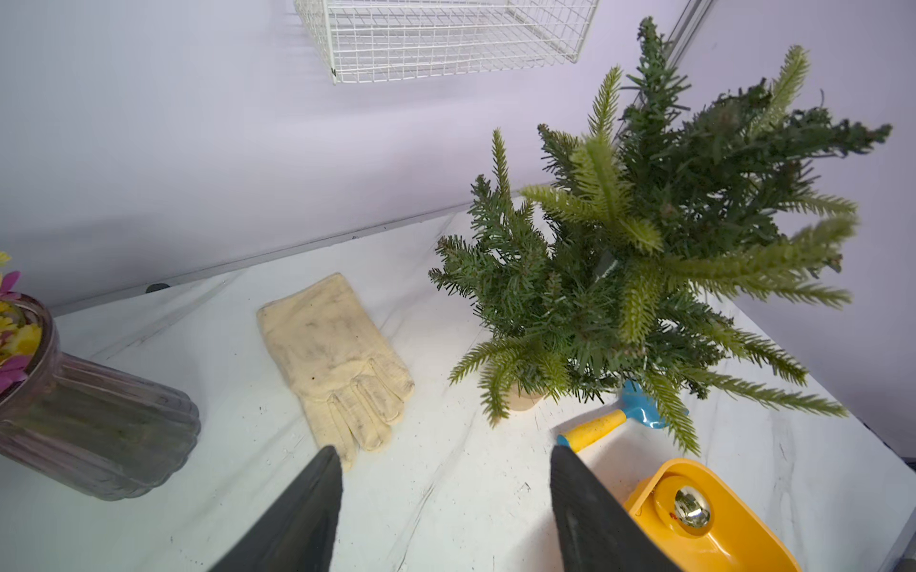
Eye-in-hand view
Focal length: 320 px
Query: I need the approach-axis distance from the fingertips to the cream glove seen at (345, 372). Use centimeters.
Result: 27.0 cm
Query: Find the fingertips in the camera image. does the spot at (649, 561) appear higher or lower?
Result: Lower
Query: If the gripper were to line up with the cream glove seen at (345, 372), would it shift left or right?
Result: Left
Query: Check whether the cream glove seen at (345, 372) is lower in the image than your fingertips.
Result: No
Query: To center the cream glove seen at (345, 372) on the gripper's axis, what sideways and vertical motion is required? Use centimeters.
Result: 14.1 cm to the left, then 20.7 cm down
